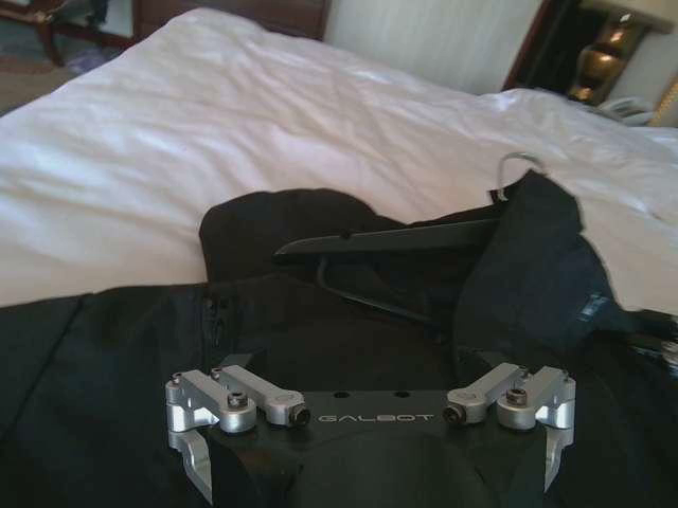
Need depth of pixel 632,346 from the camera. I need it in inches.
Its depth is about 15.0in.
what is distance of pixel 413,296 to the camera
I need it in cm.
I'd estimate 34.3cm.
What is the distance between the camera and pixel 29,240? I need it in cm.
The camera is 30.9cm from pixel 29,240.
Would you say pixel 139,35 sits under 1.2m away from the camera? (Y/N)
N
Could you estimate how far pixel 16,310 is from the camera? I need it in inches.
About 9.2in from the camera.
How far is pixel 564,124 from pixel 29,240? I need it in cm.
~132.4cm
